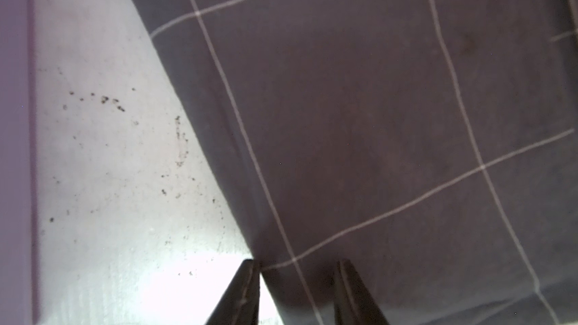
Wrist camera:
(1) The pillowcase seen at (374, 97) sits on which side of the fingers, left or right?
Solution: right
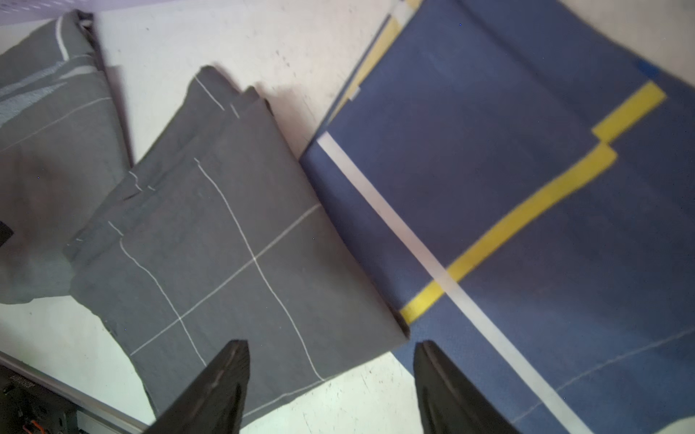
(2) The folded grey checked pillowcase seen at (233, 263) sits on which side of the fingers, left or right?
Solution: left
